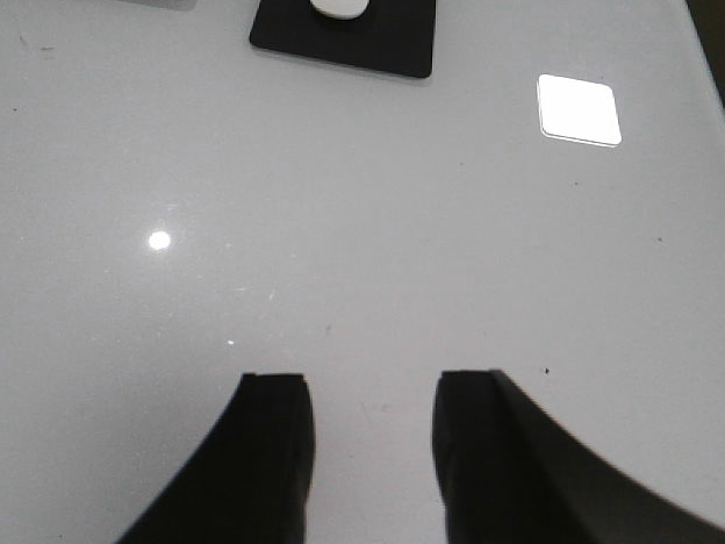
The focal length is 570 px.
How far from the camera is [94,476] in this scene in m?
0.32

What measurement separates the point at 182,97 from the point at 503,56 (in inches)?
11.67

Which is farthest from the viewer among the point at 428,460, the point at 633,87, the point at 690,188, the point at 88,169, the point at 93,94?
the point at 633,87

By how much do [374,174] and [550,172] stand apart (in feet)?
0.49

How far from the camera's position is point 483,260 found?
42.5 cm

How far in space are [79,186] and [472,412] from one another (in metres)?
0.38

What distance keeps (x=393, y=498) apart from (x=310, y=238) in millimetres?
181

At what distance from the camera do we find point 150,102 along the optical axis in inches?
17.78

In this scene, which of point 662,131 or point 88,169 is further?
point 662,131

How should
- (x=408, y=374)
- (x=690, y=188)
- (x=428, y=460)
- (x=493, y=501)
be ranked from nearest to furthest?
(x=493, y=501), (x=428, y=460), (x=408, y=374), (x=690, y=188)

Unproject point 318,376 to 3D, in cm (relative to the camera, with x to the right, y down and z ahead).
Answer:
(-2.8, 6.6, 36.4)

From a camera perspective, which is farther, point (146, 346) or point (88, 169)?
point (88, 169)

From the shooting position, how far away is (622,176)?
1.598 feet

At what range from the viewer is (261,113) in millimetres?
463

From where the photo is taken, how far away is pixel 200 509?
7.6 centimetres

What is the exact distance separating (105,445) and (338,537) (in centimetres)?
14.1

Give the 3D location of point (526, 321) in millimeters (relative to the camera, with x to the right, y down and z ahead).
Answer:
(116, 35, 405)

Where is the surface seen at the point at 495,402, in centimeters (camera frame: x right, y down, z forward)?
(2.4, 2.3, 10.4)

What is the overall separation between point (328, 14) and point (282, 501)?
509 millimetres

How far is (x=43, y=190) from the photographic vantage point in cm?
39.9

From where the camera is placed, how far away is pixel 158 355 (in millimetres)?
356

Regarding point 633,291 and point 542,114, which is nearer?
point 633,291

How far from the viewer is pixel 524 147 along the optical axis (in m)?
0.49
